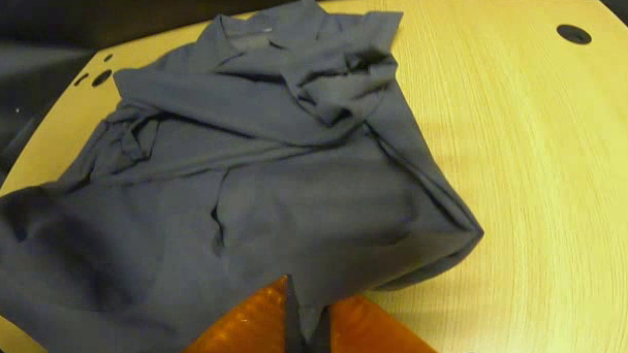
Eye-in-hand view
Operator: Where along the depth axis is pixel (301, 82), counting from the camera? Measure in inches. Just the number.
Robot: 13.1
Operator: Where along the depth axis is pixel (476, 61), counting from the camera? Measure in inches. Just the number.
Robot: 13.7
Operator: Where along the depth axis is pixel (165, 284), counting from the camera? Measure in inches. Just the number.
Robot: 10.5
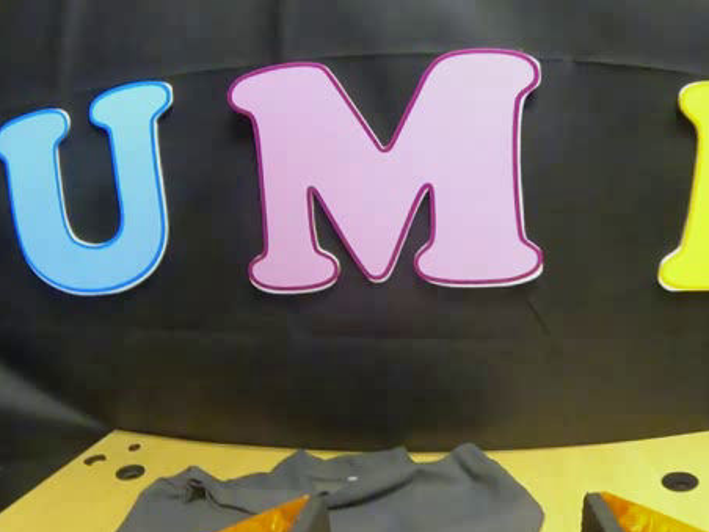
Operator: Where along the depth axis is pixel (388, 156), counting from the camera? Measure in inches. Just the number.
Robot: 21.9
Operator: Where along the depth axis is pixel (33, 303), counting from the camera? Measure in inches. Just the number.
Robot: 29.2
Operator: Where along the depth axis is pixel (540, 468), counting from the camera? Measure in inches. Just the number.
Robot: 25.5
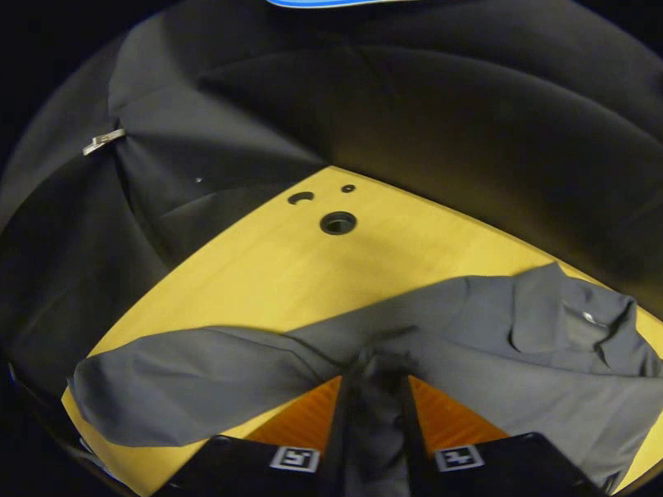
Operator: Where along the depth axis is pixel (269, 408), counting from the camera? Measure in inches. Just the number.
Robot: 7.7
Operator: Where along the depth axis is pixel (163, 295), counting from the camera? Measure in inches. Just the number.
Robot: 12.8
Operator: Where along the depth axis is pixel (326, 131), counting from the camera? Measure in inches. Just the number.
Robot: 16.2
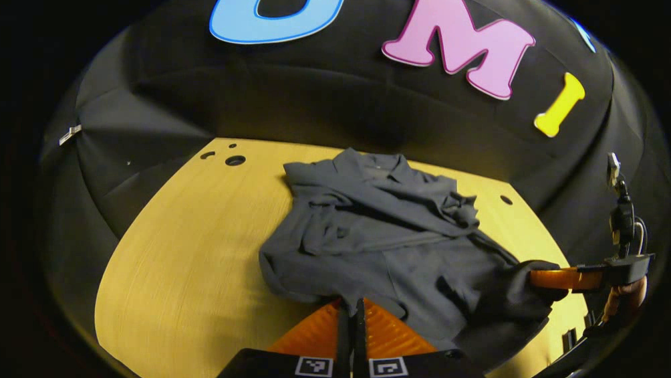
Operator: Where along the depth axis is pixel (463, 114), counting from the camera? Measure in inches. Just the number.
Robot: 17.8
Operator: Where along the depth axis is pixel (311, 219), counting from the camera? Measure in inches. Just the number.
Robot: 13.5
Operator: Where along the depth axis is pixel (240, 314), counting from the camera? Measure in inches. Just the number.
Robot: 8.3
